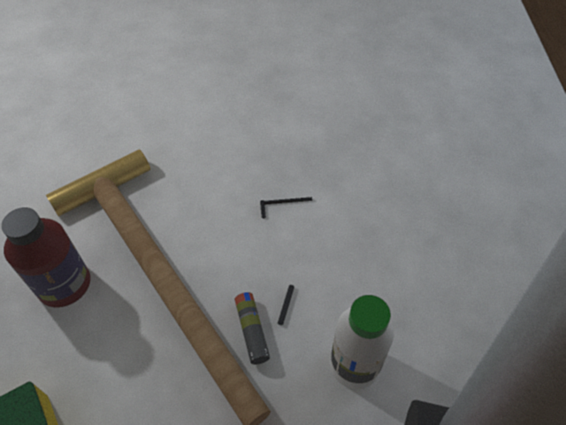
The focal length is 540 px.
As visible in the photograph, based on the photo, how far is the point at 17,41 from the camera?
0.76 metres

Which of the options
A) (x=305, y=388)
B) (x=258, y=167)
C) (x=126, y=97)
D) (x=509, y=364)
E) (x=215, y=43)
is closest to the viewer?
(x=509, y=364)

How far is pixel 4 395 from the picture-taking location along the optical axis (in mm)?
438

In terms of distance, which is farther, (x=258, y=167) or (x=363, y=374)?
(x=258, y=167)

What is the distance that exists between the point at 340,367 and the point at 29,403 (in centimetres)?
25.2

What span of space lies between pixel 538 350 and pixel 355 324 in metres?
0.20

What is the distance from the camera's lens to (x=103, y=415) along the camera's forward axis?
46.7 cm

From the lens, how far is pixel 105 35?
30.06 inches

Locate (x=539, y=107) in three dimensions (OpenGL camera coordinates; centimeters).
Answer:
(31.9, 13.1, -67.9)

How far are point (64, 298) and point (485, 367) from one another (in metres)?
0.40

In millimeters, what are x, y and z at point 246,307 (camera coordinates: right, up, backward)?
(-34, -88, -505)

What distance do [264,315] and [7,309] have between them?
24.8 cm

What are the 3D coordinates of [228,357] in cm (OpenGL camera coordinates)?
(-4.7, -12.6, -47.3)

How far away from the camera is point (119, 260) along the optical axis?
21.86 inches

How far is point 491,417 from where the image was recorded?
253 millimetres

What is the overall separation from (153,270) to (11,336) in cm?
14.3

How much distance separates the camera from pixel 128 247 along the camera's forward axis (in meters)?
0.55

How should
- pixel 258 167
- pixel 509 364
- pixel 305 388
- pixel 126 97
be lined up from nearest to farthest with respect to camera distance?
pixel 509 364 → pixel 305 388 → pixel 258 167 → pixel 126 97

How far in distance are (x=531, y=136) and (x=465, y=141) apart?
8.0cm

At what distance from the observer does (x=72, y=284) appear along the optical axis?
0.51m

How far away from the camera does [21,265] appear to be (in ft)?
1.52

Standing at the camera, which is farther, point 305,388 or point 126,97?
point 126,97
